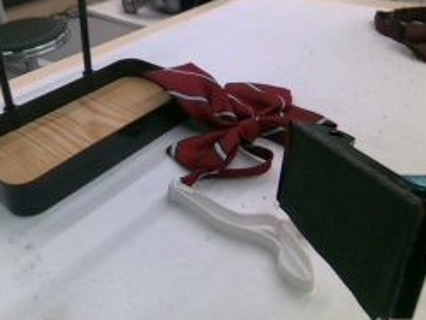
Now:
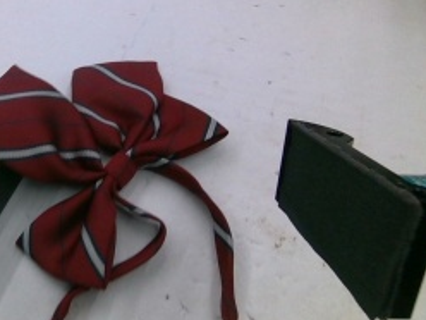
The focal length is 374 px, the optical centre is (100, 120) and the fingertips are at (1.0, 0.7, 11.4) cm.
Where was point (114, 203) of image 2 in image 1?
[239, 139]
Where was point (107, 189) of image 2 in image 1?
[237, 131]
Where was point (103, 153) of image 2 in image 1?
[238, 118]
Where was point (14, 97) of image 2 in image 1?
[188, 73]
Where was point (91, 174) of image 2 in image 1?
[228, 122]
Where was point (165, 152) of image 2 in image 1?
[284, 124]
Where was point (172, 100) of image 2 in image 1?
[297, 108]
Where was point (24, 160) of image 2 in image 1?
[188, 101]
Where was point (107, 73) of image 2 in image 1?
[251, 86]
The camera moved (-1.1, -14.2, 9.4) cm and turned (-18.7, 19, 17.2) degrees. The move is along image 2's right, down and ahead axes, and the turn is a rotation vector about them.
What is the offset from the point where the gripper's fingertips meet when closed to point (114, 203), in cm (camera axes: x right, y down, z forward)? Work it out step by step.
In image 1: (239, 139)
Lens distortion: small
Without the rotation = (239, 139) rotated by (18.7, -19, -17.2) degrees = (94, -6)
Disparity in y = -6 - 203 = -209 px
Pixels from centre = -6 - 120 = -126 px
Depth = (focal length · move down - pixels from centre · move ahead) / disparity = (374 · (-14.2) - (-126) · 9.4) / (-209) = (-5310.8 - (-1184.4)) / (-209) = -4126.4 / (-209) = 19.7 cm
Right of the camera = (x - centre x) · depth / focal length = (114 - 100) · 19.7 / 374 = 0.7 cm
Down from the camera = (y - centre y) · depth / focal length = (203 - 120) · 19.7 / 374 = 4.4 cm
From the fingertips = (right, down, depth) - fingertips = (0.7, 4.4, 19.7) - (1.0, 0.7, 11.4) = (-0.3, 3.7, 8.3) cm
Between the fingers? no
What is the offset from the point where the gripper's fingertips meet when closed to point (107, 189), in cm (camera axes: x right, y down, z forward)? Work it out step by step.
In image 1: (237, 131)
Lens distortion: small
Without the rotation = (237, 131) rotated by (18.7, -19, -17.2) degrees = (91, -14)
Disparity in y = -14 - 189 = -203 px
Pixels from centre = -14 - 120 = -134 px
Depth = (focal length · move down - pixels from centre · move ahead) / disparity = (374 · (-14.2) - (-134) · 9.4) / (-203) = (-5310.8 - (-1259.6)) / (-203) = -4051.2 / (-203) = 20.0 cm
Right of the camera = (x - centre x) · depth / focal length = (107 - 100) · 20.0 / 374 = 0.4 cm
Down from the camera = (y - centre y) · depth / focal length = (189 - 120) · 20.0 / 374 = 3.7 cm
From the fingertips = (right, down, depth) - fingertips = (0.4, 3.7, 20.0) - (1.0, 0.7, 11.4) = (-0.6, 3.0, 8.6) cm
Between the fingers? no
